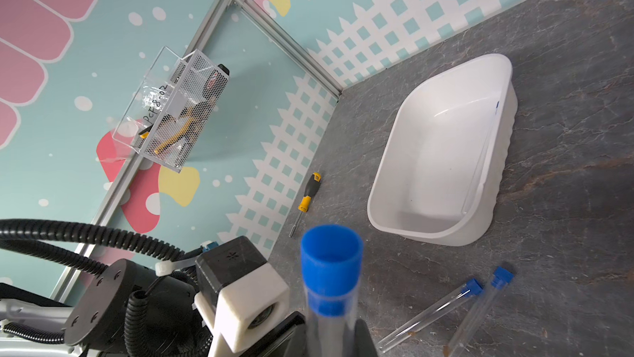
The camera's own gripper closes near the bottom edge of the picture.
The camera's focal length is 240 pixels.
**Question:** Between the white tub at pixel (438, 177) and the tubbed test tube at pixel (502, 277), which sits closer to the tool tip?
A: the white tub
B: the tubbed test tube
**Answer:** B: the tubbed test tube

